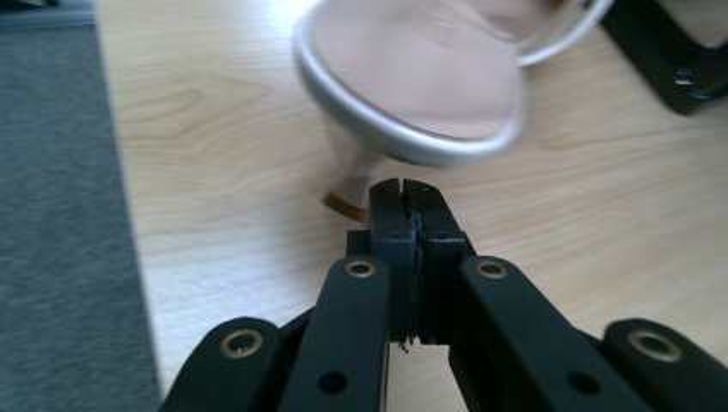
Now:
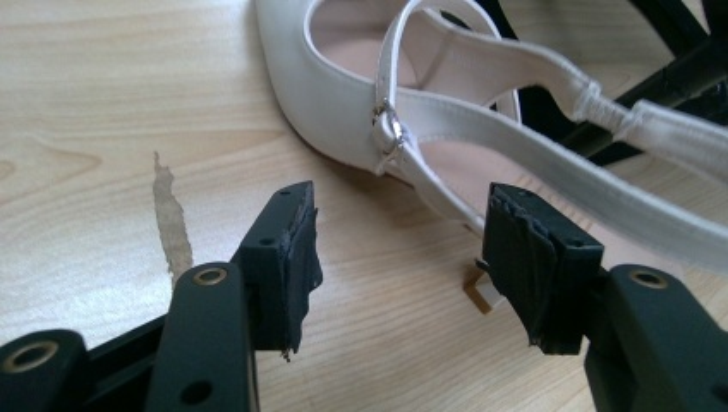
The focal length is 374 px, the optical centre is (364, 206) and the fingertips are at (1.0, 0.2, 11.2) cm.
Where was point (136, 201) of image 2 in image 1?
[307, 123]
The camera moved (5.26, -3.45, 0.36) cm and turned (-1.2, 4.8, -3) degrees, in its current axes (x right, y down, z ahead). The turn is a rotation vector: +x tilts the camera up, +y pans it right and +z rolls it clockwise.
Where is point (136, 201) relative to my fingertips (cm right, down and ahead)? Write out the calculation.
Same point in image 1: (307, 123)
Lens distortion: small
With the camera's turn undone = (307, 123) rotated by (1.2, -4.8, 3) degrees = (279, 110)
Disparity in x = 279 - 136 = 143 px
Pixels from centre = 279 - 364 = -85 px
Depth = (focal length * move right - pixels from centre * move ahead) / disparity = (374 * 5.26 - (-85) * 0.36) / 143 = (1967.24 - (-30.6)) / 143 = 1997.84 / 143 = 14.0 cm
Right of the camera = (x - centre x) * depth / focal length = (136 - 364) * 14.0 / 374 = -8.5 cm
Down from the camera = (y - centre y) * depth / focal length = (201 - 206) * 14.0 / 374 = -0.2 cm
Offset = (right, down, depth) - fingertips = (-8.5, -0.2, 14.0) - (1.0, 0.2, 11.2) = (-9.5, -0.4, 2.8) cm
Between the fingers? no
